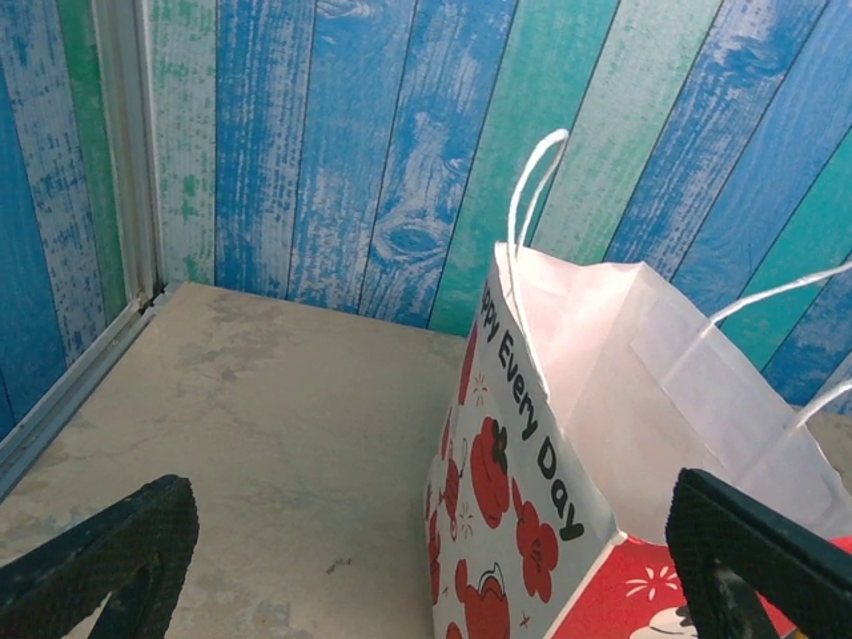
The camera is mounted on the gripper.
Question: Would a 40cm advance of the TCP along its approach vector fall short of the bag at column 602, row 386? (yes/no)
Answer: No

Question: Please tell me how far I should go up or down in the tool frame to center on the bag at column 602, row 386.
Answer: Down by 15.0cm

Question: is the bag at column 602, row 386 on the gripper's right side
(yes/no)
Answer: Yes

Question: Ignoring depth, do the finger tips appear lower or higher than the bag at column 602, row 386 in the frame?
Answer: Lower

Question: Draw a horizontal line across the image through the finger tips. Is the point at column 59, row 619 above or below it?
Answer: Below

